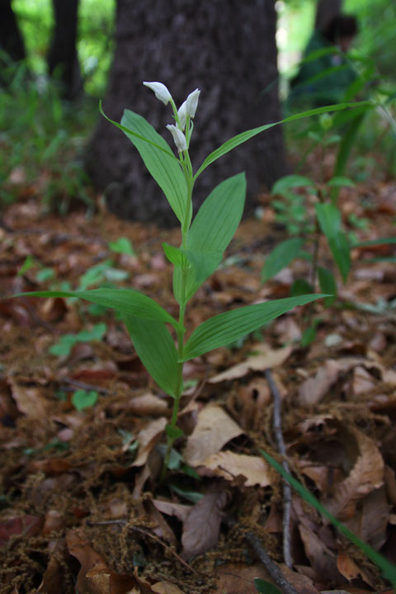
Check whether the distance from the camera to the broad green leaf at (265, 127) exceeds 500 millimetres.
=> No.
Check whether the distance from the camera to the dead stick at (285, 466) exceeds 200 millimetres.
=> Yes.
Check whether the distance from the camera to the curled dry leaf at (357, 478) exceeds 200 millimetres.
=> Yes.
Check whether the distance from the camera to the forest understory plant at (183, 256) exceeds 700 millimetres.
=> No.
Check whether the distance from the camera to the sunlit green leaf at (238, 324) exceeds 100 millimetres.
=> Yes.
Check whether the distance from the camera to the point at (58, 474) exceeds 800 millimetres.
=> No.
